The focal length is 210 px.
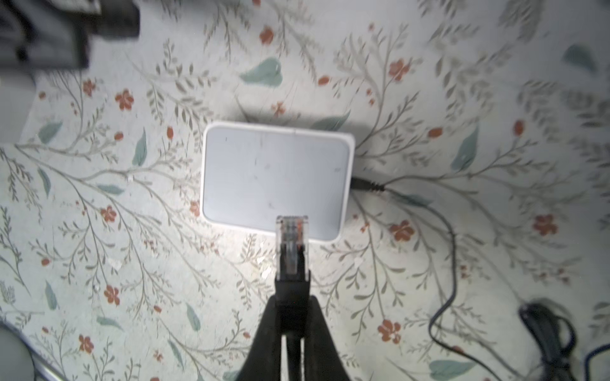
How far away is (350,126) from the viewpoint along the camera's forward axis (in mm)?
155

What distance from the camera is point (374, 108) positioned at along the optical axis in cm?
15.1

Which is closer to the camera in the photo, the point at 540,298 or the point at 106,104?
the point at 540,298

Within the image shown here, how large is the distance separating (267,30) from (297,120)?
6.5cm

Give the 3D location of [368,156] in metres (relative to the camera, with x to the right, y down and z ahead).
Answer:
(0.054, -0.020, 0.155)

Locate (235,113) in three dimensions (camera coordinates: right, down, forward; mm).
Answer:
(-45, -53, 167)

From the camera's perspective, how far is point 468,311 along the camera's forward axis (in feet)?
0.51

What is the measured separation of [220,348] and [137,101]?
0.21 metres

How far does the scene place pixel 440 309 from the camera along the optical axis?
15.9 cm

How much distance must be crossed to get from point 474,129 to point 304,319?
15.7cm

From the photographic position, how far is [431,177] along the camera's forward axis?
0.494 ft

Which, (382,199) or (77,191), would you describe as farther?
(77,191)

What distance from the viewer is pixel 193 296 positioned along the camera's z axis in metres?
0.19

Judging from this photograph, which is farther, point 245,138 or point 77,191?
point 77,191

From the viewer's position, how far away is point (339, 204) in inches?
5.51

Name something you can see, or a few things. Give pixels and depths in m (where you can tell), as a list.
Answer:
- switch (275, 179): 0.146 m
- clear plug (292, 243)
- thin black power cable (366, 185)

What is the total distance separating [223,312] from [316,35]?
22.1cm

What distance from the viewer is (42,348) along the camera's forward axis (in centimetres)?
22.5
